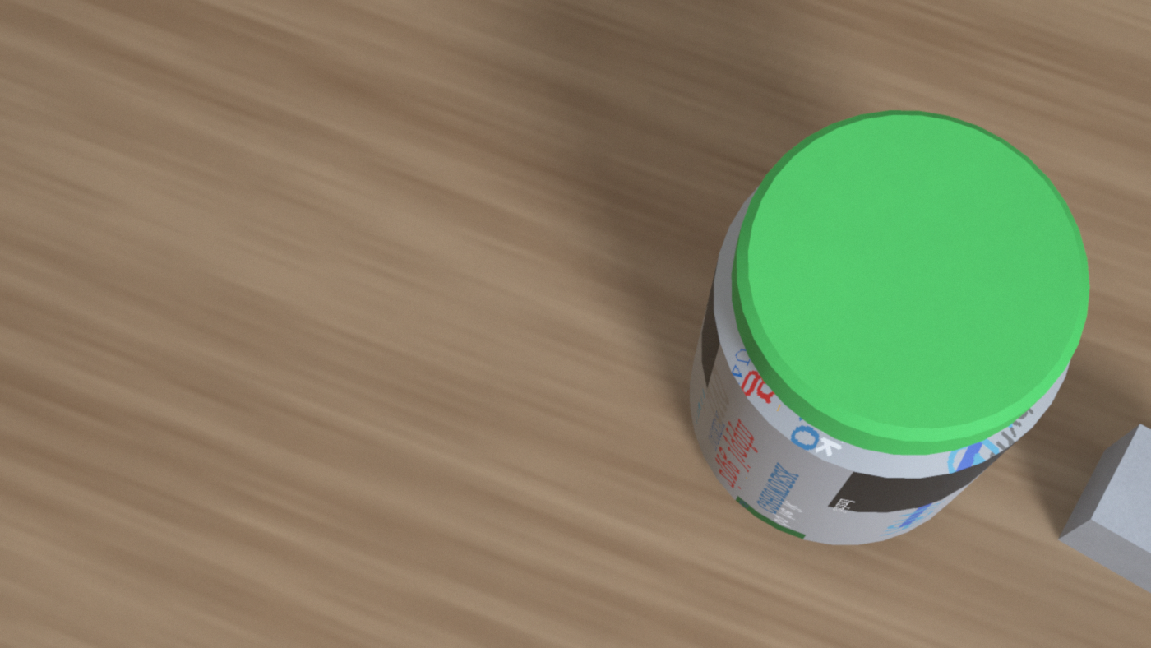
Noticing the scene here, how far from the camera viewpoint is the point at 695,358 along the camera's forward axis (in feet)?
1.218

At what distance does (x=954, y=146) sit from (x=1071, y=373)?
0.113 meters

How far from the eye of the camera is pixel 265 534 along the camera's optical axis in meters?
0.387

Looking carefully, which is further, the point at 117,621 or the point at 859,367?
the point at 117,621

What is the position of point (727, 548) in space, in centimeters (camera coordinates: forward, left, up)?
(38.5, -3.7, -5.4)

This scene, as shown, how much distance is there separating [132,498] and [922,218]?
204mm

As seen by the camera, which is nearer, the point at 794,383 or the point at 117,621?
the point at 794,383

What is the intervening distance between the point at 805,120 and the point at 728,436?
0.361ft

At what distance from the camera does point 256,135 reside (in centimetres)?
41.9

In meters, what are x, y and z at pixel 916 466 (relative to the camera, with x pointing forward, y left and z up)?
(0.308, -0.066, -0.028)

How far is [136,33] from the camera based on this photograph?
429 mm

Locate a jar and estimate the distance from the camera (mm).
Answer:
(884, 324), 298 mm

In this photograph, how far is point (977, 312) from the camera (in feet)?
0.979

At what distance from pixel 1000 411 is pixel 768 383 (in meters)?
0.044

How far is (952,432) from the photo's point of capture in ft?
0.959

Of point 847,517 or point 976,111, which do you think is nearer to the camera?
point 847,517

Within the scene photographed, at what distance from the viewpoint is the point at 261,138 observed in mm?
419

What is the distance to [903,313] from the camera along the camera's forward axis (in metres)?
0.298
